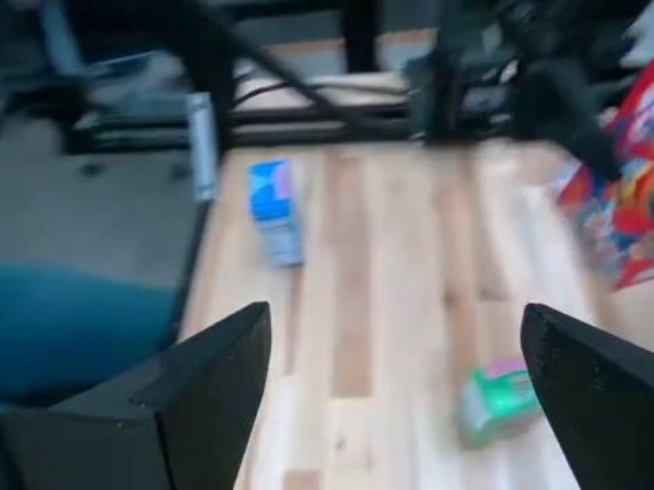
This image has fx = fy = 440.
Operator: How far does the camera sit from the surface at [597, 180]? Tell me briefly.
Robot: Maybe 0.8 feet.
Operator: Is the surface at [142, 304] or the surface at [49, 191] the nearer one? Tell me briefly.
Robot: The surface at [142, 304] is closer to the camera.
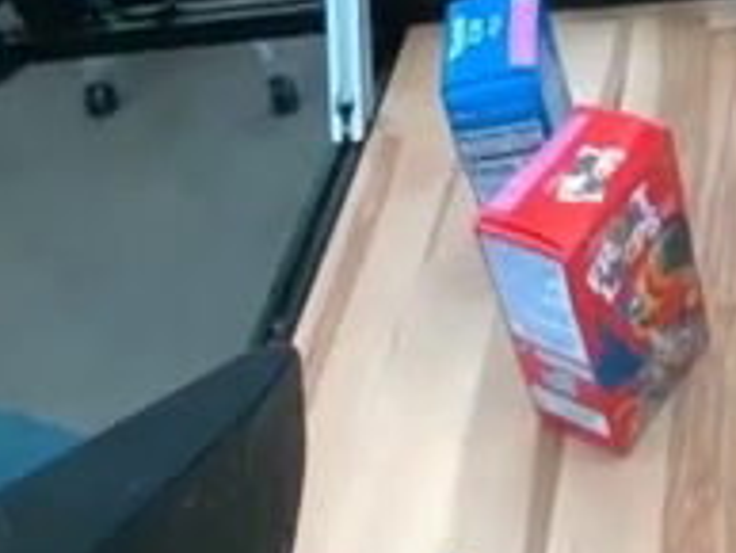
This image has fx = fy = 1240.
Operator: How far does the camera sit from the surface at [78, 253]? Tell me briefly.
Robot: Maybe 7.0 feet.
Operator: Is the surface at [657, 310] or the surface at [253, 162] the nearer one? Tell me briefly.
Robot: The surface at [657, 310] is closer to the camera.
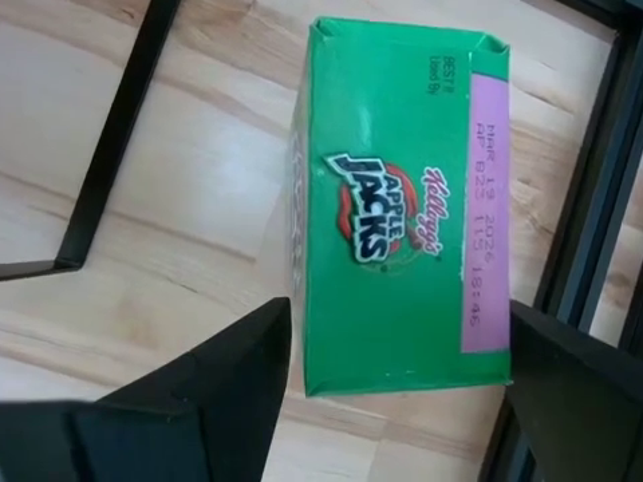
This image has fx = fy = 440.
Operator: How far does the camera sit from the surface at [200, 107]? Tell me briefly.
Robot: Maybe 0.7 feet.
